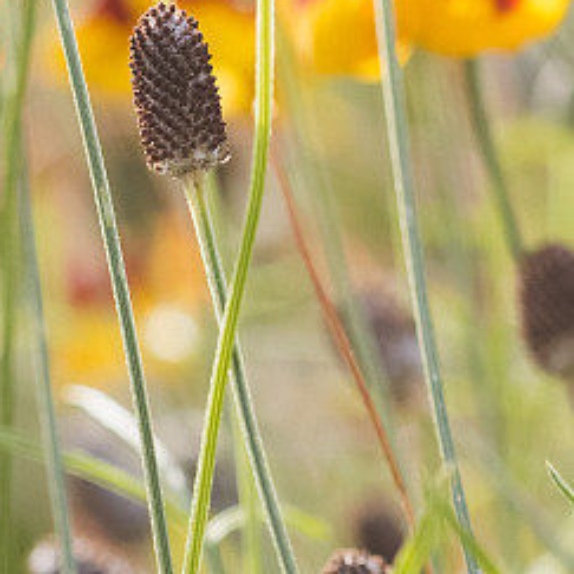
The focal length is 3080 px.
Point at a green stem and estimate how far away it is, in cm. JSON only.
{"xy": [8, 343], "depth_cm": 39.5}
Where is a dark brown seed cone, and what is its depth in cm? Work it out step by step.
Location: (175, 93)
Edge pixels: (159, 5), (192, 173)
Span in the image = √((192 − 159)² + (173 − 5)²) = 171 px
Actual span ≈ 1.7 cm
Depth = focal length × actual span / span in the image = 3080 × 1.7 / 171 = 30.6 cm
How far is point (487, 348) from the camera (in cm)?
46.7
